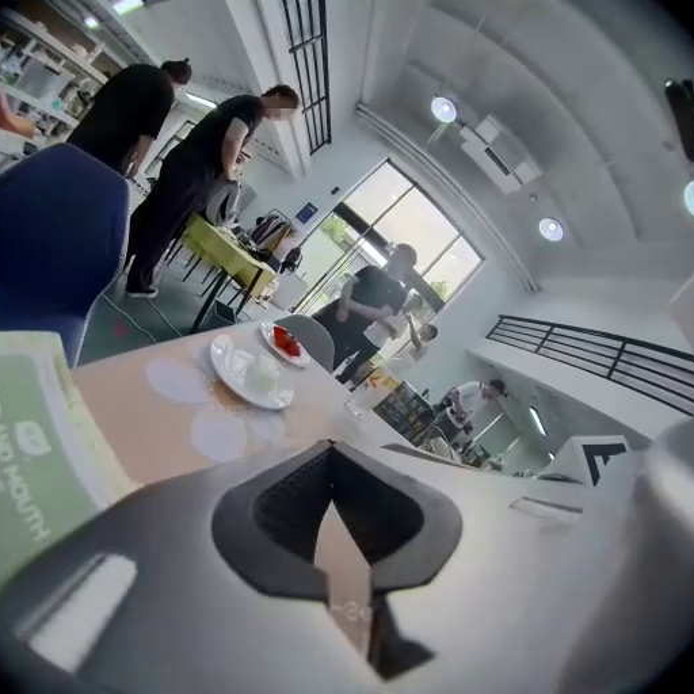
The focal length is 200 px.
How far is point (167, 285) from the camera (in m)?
1.518
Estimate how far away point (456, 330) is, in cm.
425.1
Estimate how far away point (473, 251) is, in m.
3.948
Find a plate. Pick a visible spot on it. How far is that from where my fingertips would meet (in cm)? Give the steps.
Where the fingertips would meet: pixel (347, 437), depth ~ 11.0 cm
Plate: pixel (235, 365), depth ~ 28.6 cm
Forward = object depth - fingertip depth = 28.6 - 11.0 = 17.6 cm
Right of the fingertips ~ -15.4 cm
Down from the fingertips ~ -2.0 cm
Distance = sqrt(forward**2 + right**2 + down**2) = sqrt(17.6**2 + (-15.4)**2 + (-2.0)**2) = 23.5 cm
